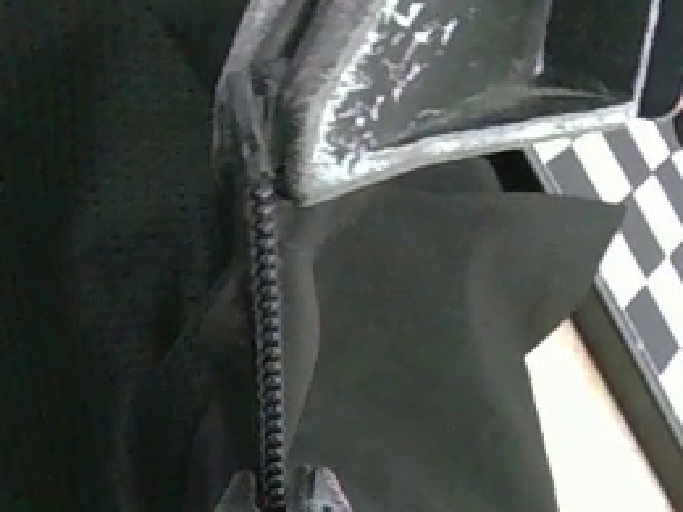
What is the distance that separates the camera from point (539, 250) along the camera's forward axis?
413mm

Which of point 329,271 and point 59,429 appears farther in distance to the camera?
point 329,271

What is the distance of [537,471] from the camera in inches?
15.97

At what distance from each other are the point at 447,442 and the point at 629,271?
183 millimetres

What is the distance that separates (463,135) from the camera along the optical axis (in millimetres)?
160

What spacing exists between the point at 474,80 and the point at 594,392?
0.356 meters

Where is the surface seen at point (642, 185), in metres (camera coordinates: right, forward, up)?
(0.149, 0.579, 0.034)

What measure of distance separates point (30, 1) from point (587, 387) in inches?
13.12

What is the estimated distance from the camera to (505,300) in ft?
1.330

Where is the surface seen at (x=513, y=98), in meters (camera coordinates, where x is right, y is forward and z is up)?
(0.026, 0.175, 0.023)

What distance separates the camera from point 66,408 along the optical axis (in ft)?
0.702

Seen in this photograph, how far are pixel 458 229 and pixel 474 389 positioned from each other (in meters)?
0.054

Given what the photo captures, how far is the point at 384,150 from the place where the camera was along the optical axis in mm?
148

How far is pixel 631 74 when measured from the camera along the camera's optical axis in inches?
7.15

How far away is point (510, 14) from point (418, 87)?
1.03 inches

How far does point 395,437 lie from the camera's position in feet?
1.205

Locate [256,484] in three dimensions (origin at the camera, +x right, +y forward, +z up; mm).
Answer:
(-10, 135, -28)

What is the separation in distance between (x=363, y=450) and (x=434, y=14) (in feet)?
0.744

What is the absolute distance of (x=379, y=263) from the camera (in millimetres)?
354
